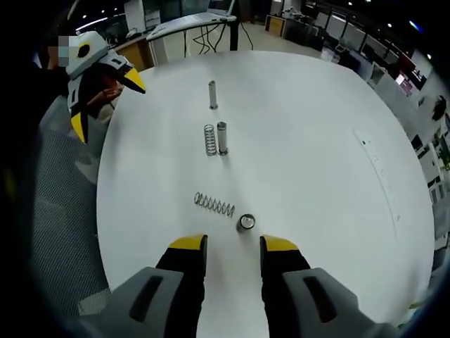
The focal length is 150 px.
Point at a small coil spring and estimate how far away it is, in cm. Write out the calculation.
Location: (219, 207)
Edge pixels: (194, 197), (232, 212)
Size in the image = √((232 - 194)² + (212 - 197)²) = 41 px
Real size ≈ 5.5 cm
Depth = focal length × real size / size in the image = 150 × 5.5 / 41 = 20.1 cm
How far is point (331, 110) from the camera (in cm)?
28.9
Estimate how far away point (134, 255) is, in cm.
15.4
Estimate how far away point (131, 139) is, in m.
0.24
